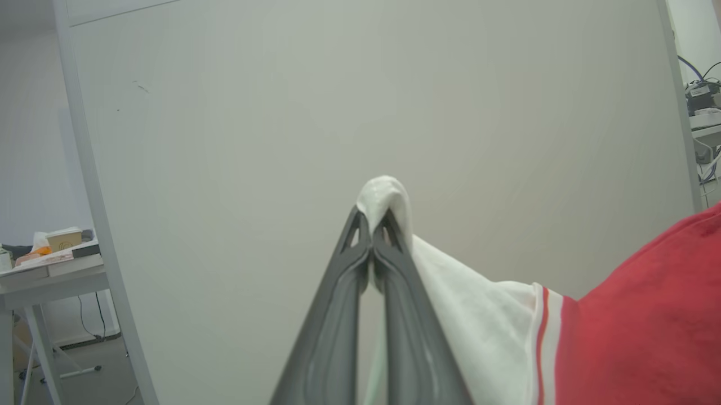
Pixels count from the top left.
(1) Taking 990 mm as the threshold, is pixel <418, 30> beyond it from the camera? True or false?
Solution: false
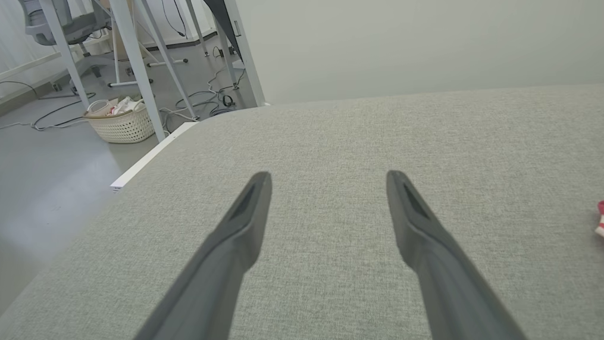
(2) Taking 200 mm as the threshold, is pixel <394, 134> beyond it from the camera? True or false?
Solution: true
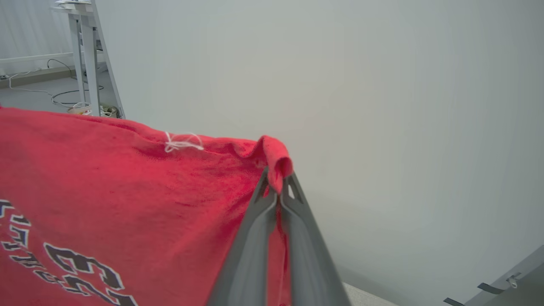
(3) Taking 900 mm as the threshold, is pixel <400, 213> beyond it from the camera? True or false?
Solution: false
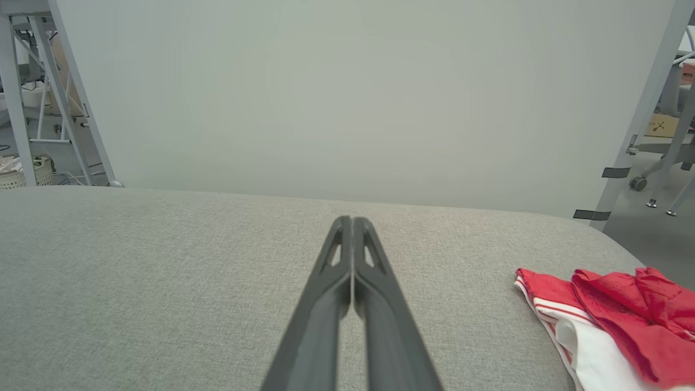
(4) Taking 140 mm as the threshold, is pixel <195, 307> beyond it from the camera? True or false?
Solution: true
